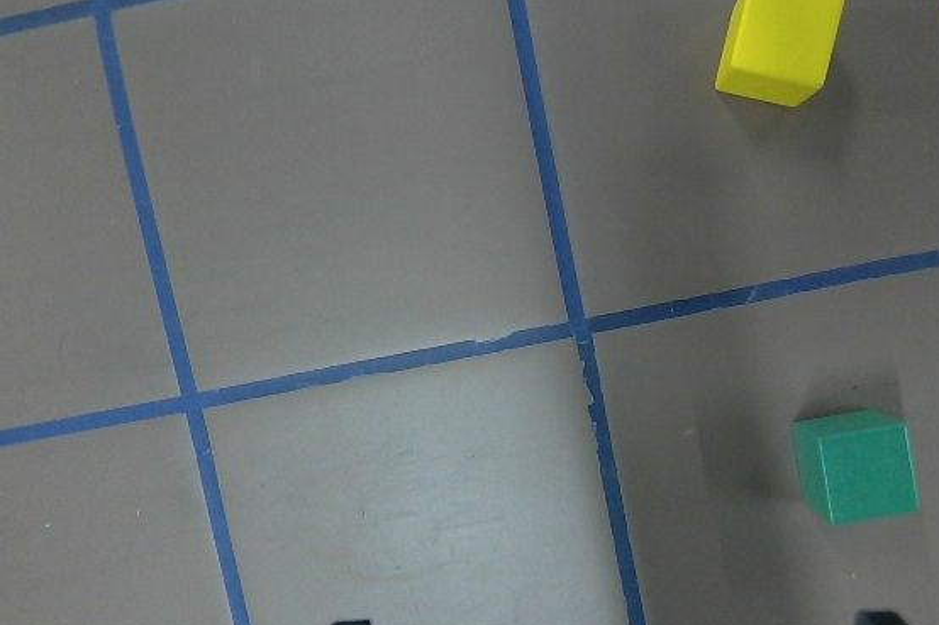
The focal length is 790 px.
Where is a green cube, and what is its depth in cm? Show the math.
Pixel: (856, 471)
Endpoints: (801, 475), (911, 457)
Apparent size = √((911 − 801)² + (475 − 457)²) = 111 px
True size ≈ 6.1 cm
Depth = focal length × true size ÷ apparent size = 790 × 6.1 ÷ 111 = 43.4 cm
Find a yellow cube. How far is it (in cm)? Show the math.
Pixel: (785, 22)
Endpoints: (728, 28), (832, 53)
Apparent size = √((832 − 728)² + (53 − 28)²) = 107 px
True size ≈ 5.4 cm
Depth = focal length × true size ÷ apparent size = 790 × 5.4 ÷ 107 = 39.9 cm
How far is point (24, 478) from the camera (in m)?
0.48
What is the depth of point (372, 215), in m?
0.46
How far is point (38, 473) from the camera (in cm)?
48.1
